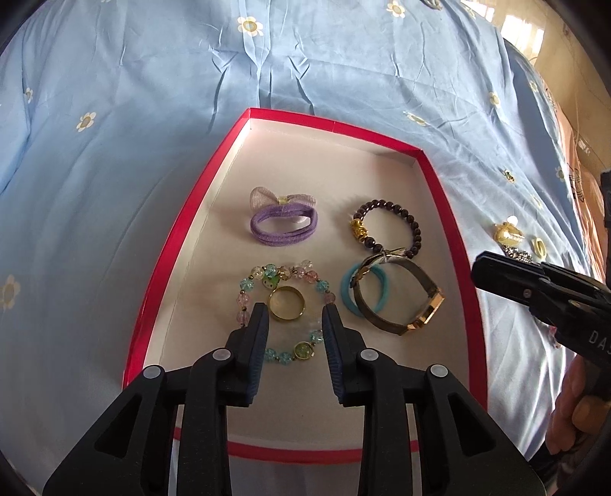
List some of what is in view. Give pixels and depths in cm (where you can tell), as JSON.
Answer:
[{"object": "purple hair tie", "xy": [285, 223]}, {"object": "dark bead bracelet", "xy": [385, 229]}, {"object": "pastel bead bracelet", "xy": [271, 270]}, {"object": "brown-strap watch", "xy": [404, 301], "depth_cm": 15.3}, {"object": "blue hair tie", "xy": [365, 292]}, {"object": "red-rimmed box", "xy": [179, 244], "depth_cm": 13.4}]

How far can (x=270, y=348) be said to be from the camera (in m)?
0.125

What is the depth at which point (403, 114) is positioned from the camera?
31.9 cm

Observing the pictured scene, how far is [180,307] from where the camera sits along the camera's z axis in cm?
13.0

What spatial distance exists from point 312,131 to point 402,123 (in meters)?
0.167

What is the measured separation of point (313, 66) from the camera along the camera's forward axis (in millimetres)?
311

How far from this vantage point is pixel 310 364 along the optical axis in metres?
0.124

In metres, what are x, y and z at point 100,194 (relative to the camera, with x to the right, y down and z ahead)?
(-0.202, -0.059, 0.178)

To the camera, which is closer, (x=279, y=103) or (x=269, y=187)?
(x=269, y=187)

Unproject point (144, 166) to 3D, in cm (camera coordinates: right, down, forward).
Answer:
(-16.1, -9.1, 20.4)

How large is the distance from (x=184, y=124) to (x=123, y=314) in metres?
0.259

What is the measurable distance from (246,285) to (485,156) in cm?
48.1

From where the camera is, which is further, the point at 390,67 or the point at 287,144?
the point at 390,67

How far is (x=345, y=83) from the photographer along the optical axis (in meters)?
0.327

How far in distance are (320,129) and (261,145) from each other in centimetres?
6.9

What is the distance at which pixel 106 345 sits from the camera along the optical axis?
107mm

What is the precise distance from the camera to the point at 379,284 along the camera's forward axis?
158 mm

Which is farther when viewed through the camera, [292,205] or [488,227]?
[488,227]
